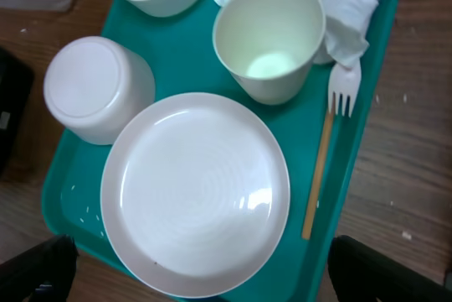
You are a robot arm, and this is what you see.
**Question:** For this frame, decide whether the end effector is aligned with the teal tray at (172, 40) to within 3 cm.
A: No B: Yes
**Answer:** A

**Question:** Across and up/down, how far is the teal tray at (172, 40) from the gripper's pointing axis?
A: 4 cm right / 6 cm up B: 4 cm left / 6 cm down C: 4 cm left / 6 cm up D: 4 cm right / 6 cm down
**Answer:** C

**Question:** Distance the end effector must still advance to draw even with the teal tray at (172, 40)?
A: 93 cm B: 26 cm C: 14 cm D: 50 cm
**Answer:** B

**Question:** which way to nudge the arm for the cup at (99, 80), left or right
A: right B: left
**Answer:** B

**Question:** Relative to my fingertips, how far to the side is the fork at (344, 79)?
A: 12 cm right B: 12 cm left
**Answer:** A

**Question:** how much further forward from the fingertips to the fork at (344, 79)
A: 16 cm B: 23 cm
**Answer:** A

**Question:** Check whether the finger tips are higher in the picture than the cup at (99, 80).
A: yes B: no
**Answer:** B

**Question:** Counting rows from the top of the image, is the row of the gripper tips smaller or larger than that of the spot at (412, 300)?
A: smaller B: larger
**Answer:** A

